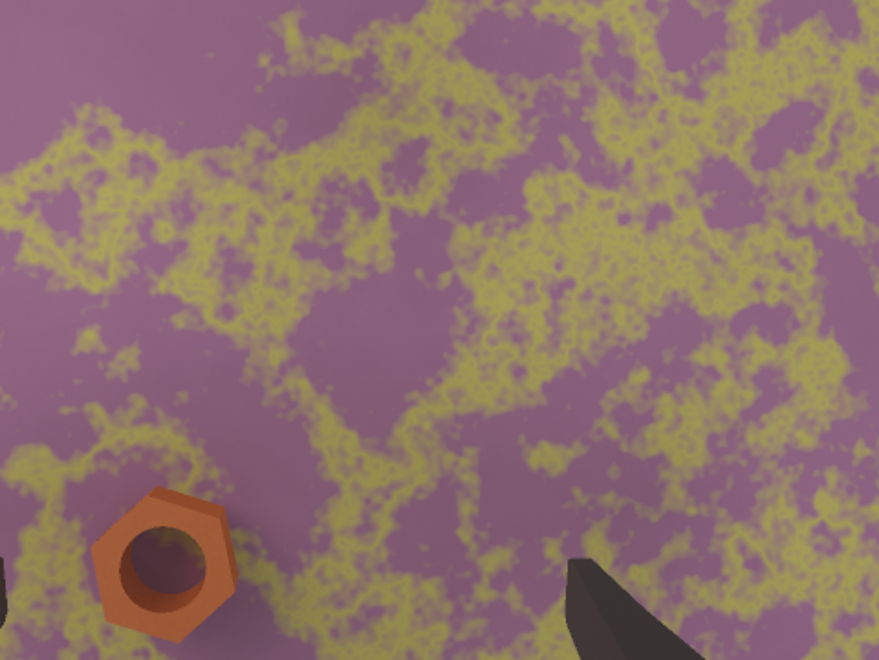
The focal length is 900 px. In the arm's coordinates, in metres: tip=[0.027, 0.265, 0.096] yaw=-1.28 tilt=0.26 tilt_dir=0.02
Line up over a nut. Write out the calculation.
Nut: at (147, 602)
Going straight down, the gripper lands at: (286, 524)
Error right in the image ~ -0.028 m
Error up in the image ~ -0.014 m
Image right, in the arm's axes = (cos(yaw), sin(yaw)) = (cos(-1.28), sin(-1.28)) = (0.287, -0.958)
Image up, in the arm's axes = (-sin(yaw), cos(yaw)) = (0.958, 0.287)
Move = error right * image right + error up * image up = -0.028 * (0.287, -0.958) + (-0.014) * (0.958, 0.287) = (-0.021, 0.023) m
New position = tip + move = (0.027, 0.265) + (-0.021, 0.023) = (0.006, 0.288) m
Distance to move = sqrt((-0.021)**2 + 0.023**2) = 0.031 m
Lined up before the move (within 0.02 m)? 0.031 >= 0.02, so no
